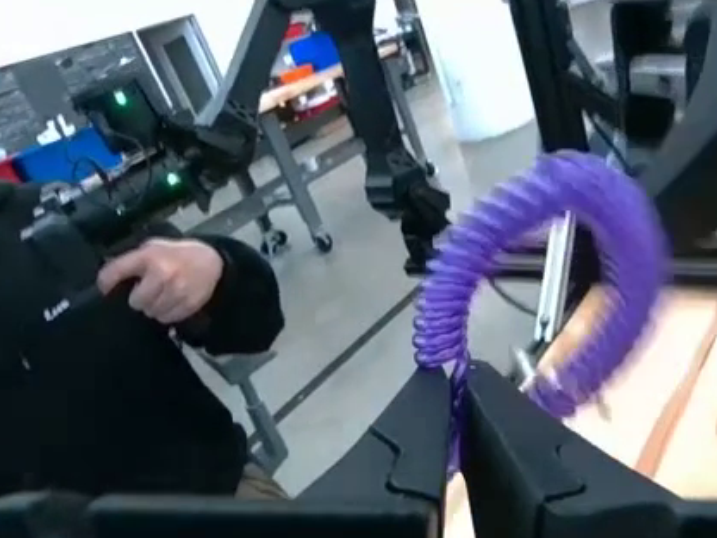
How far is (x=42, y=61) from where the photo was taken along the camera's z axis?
4.750 meters

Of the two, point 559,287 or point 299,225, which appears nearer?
point 559,287

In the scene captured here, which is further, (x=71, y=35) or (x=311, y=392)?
(x=71, y=35)

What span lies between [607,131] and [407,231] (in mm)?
309

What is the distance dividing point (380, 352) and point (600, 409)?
187.2cm

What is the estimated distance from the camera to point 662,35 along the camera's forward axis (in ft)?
0.595

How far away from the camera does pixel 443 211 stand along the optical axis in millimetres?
751

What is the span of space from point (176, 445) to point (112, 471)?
0.304 ft

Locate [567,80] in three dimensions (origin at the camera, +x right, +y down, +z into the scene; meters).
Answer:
(0.197, -0.177, 0.516)

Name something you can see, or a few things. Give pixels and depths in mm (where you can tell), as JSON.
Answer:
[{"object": "person", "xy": [37, 321], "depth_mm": 684}, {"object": "purple coiled band", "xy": [554, 259]}]

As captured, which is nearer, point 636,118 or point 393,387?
point 636,118

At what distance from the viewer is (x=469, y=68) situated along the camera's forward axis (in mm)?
3858

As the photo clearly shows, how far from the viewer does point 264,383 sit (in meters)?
2.428

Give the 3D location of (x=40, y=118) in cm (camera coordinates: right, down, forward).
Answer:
(-256.8, -122.0, 475.3)

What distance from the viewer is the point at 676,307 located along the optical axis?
523 millimetres

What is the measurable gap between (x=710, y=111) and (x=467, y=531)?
0.348m

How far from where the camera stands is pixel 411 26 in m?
5.153

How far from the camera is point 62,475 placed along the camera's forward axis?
0.693 m
